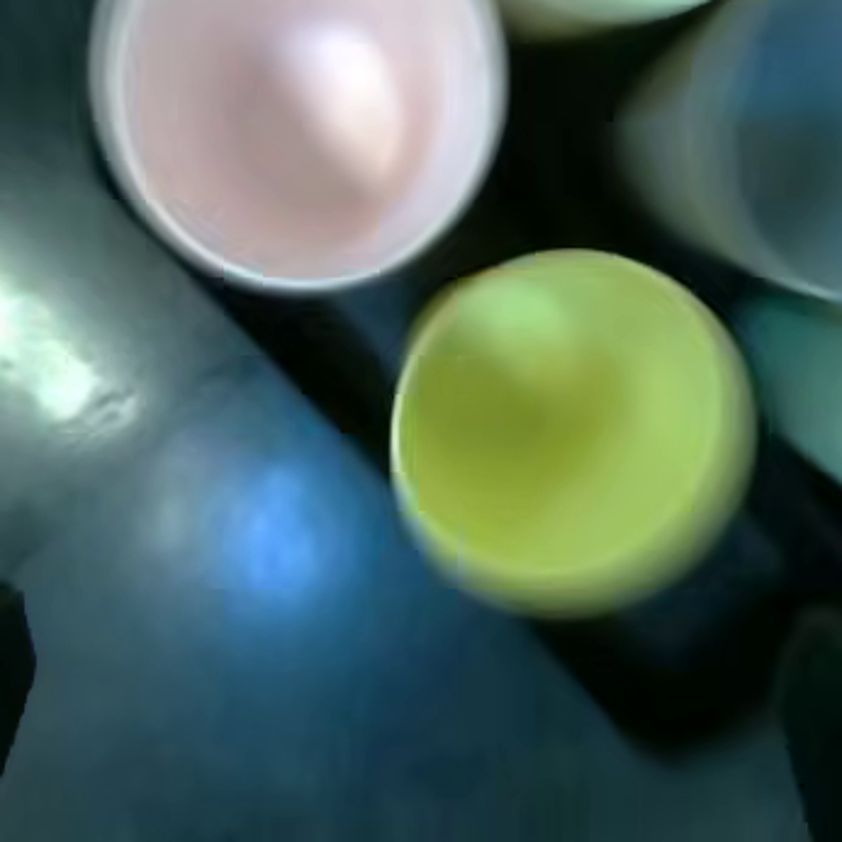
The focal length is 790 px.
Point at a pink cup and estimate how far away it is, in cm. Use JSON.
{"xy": [300, 79], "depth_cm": 22.8}
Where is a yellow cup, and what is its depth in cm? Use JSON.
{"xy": [534, 514], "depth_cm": 19.1}
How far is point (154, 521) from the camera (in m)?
0.269
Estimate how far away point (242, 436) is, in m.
0.265
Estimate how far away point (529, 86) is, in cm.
24.5
